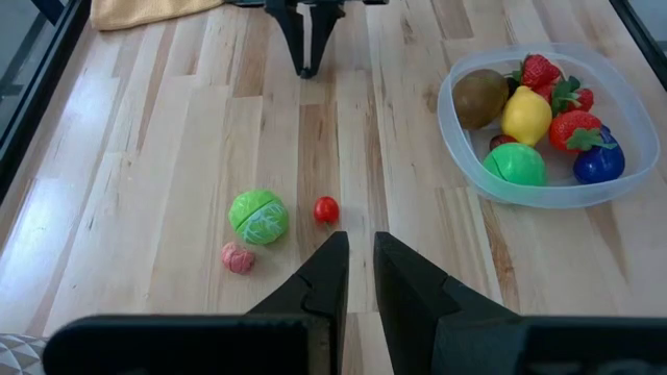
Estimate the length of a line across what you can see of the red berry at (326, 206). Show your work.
Actual span ≈ 2.4 cm
Endpoints: (326, 196), (326, 223)
Span in the image = 223 − 196 = 27 px
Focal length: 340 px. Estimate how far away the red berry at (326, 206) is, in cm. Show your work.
Distance from the camera = focal length × actual span ÷ span in the image = 340 × 2.4 ÷ 27 = 30.2 cm
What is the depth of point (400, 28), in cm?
42.6
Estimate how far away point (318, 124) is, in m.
0.364
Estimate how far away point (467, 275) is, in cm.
28.2
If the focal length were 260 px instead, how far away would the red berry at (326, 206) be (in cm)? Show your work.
Distance from the camera = focal length × actual span ÷ span in the image = 260 × 2.4 ÷ 27 = 23.1 cm
